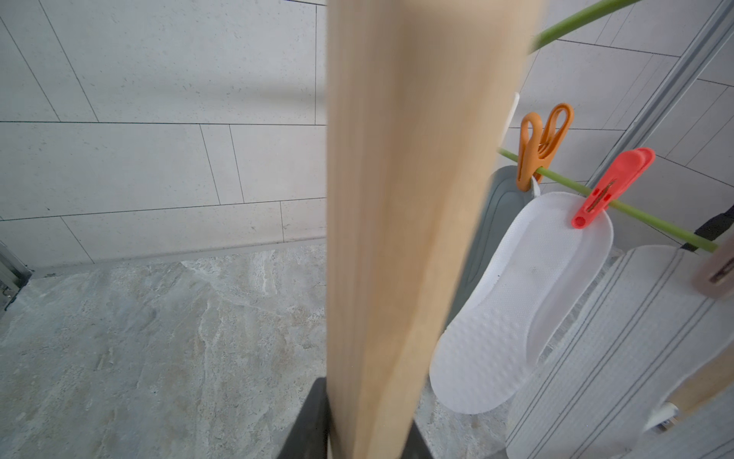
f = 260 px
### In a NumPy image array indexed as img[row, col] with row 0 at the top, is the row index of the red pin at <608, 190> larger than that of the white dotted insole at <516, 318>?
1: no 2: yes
1

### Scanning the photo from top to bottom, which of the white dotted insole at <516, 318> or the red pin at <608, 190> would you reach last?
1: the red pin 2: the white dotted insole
2

